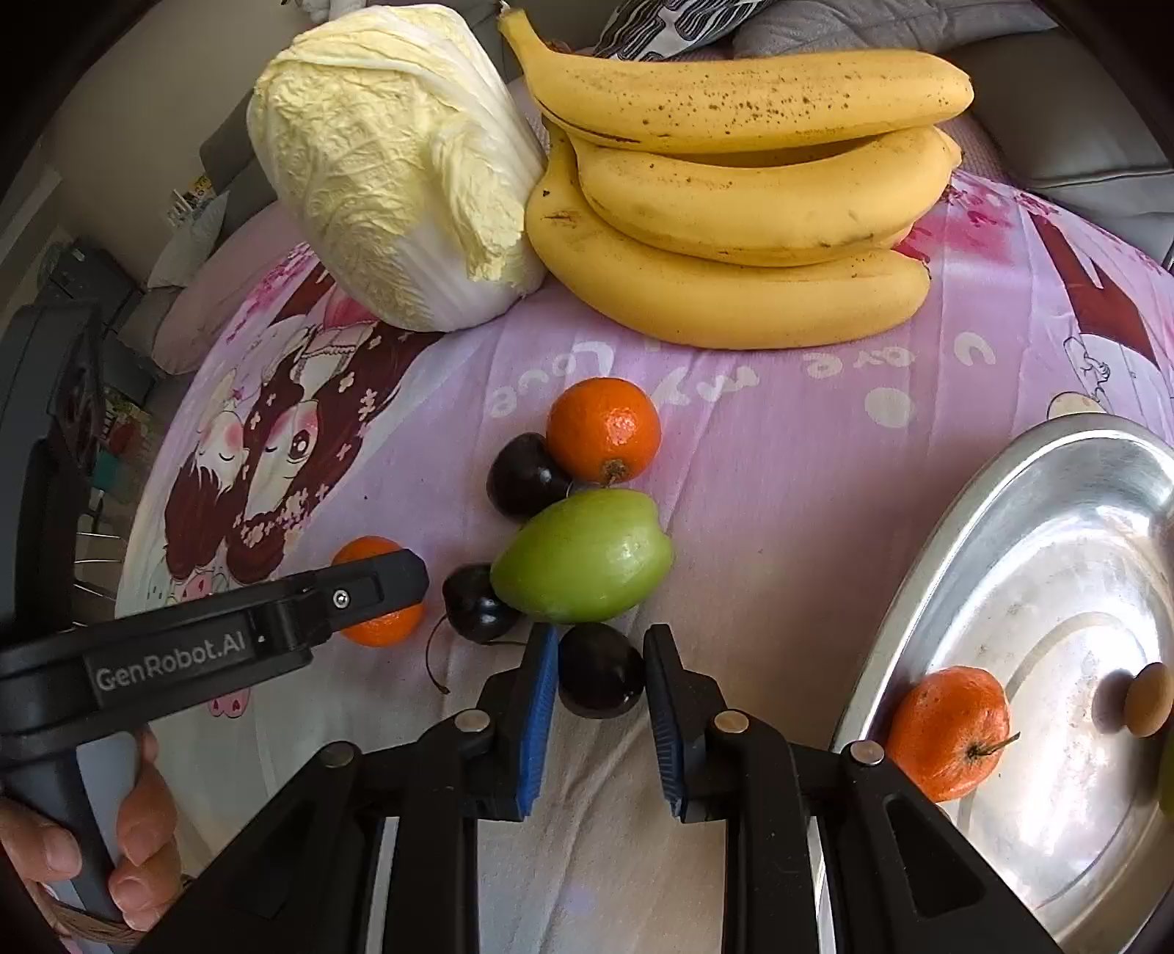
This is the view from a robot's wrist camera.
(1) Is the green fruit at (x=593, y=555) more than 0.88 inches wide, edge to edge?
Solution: Yes
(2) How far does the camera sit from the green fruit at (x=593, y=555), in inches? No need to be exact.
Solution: 5
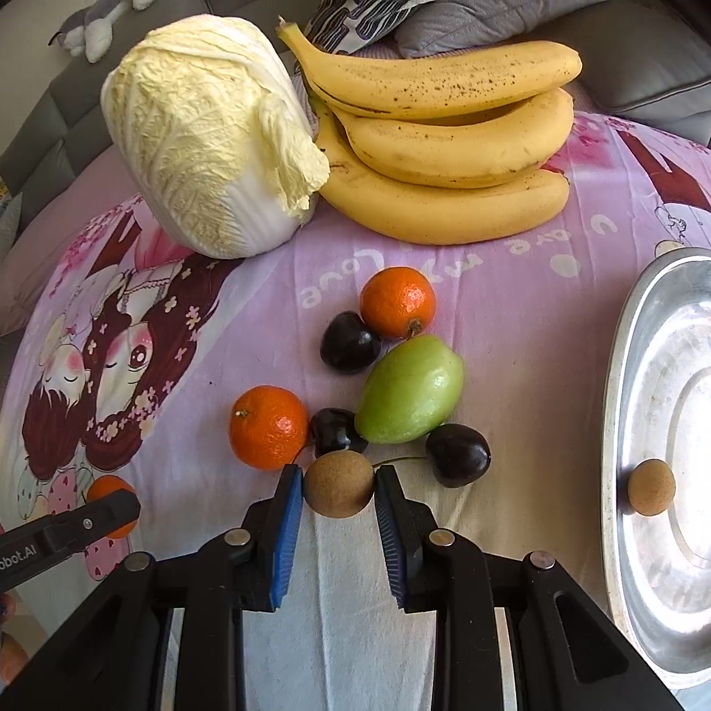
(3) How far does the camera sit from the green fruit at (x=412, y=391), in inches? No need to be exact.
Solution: 5
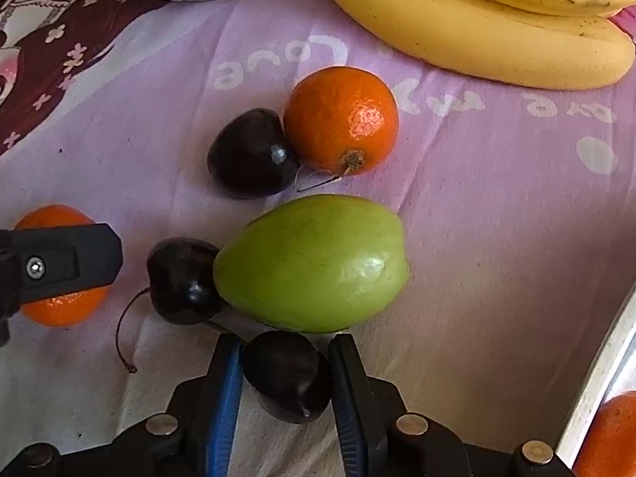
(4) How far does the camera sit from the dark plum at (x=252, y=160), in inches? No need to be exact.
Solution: 5
